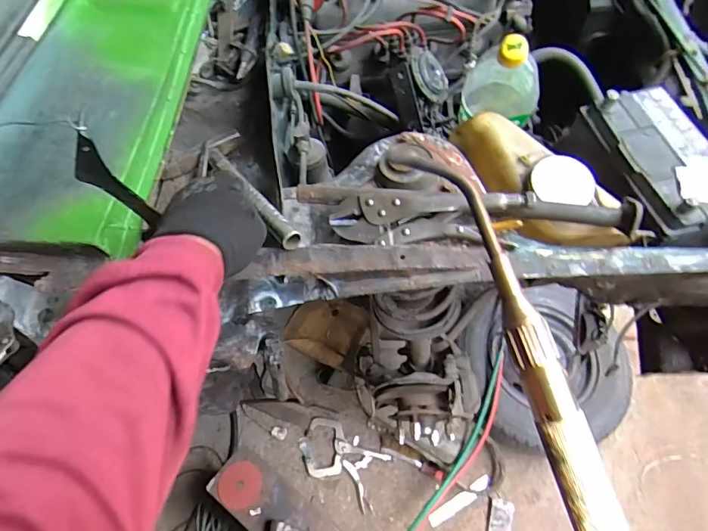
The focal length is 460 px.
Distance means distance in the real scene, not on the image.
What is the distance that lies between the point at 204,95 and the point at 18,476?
1.923 ft

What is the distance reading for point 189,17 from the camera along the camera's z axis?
0.588 meters

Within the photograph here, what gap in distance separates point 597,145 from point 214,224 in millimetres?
554

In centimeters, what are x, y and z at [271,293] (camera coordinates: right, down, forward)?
(-9.3, 3.2, 51.4)

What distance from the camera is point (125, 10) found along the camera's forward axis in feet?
1.839

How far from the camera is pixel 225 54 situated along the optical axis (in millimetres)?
687

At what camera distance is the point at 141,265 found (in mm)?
300

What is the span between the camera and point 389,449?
1362mm

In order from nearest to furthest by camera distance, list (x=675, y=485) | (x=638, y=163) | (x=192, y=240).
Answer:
(x=192, y=240) < (x=638, y=163) < (x=675, y=485)

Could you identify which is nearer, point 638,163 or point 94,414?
point 94,414

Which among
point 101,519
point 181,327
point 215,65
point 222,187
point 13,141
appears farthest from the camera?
point 215,65

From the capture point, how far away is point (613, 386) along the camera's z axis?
1320 mm

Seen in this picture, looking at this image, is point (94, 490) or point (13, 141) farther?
point (13, 141)

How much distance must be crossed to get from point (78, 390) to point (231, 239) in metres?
0.163

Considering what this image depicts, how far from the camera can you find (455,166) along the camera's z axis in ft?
1.842

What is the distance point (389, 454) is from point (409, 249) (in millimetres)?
1050

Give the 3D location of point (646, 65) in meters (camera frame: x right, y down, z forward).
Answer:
(0.502, -0.343, 0.782)

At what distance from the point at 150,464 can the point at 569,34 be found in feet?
3.268

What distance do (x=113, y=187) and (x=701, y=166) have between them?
26.86 inches

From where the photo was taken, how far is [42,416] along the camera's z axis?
0.720ft

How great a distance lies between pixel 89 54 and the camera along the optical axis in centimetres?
52.5

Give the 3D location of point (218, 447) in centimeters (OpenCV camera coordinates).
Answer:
(-39.6, 53.1, 133.0)

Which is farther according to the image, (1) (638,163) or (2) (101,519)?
(1) (638,163)
